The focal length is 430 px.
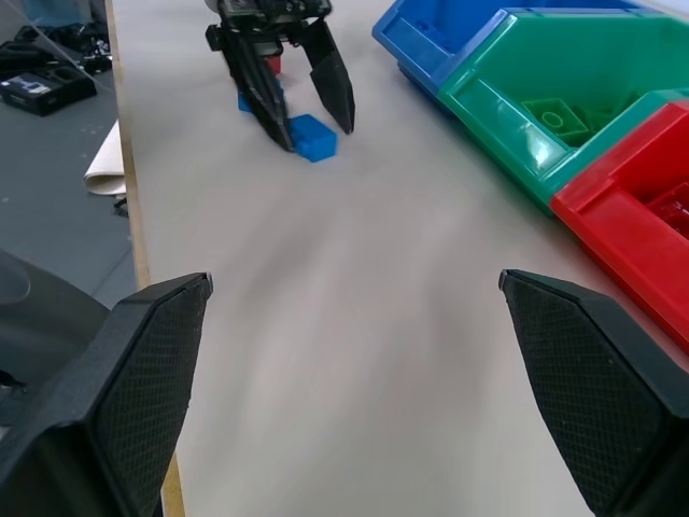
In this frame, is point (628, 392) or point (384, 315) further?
point (384, 315)

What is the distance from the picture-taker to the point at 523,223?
24.2cm

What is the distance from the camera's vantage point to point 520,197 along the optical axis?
259 mm

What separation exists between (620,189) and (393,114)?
169 mm

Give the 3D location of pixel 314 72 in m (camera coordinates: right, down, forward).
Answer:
(-0.015, -0.129, 0.301)

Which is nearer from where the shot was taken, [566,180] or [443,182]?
[566,180]

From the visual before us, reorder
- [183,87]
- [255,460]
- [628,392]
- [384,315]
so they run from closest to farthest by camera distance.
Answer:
[628,392] → [255,460] → [384,315] → [183,87]

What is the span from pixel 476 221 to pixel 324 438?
14.9 centimetres

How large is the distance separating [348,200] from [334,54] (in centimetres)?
11.3

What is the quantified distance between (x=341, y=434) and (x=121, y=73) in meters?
0.318

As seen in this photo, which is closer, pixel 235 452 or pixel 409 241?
pixel 235 452

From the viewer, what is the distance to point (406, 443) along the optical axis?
150 mm

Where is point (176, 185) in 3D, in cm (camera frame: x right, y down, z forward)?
(-9.1, -3.9, 24.1)

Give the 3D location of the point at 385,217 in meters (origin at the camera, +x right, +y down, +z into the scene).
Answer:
(0.028, -0.021, 0.238)

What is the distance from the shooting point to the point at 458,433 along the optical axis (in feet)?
0.503

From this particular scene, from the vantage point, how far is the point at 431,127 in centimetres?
31.1

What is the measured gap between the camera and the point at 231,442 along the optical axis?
145 mm

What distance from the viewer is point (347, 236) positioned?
0.736ft

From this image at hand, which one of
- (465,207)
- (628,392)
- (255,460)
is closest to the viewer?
(628,392)

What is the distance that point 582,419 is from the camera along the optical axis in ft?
0.235

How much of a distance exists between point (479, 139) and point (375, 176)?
0.084 meters

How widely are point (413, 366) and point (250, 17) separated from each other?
0.227 metres

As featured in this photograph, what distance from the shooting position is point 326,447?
0.147 m
